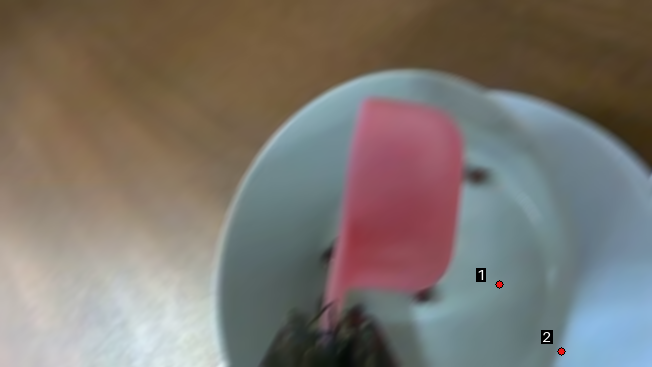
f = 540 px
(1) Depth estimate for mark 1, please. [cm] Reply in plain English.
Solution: Maybe 17.8 cm.
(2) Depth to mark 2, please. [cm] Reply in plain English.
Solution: Close to 16.2 cm.
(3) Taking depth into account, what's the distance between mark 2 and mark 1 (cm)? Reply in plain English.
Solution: My estimate is 2.7 cm.
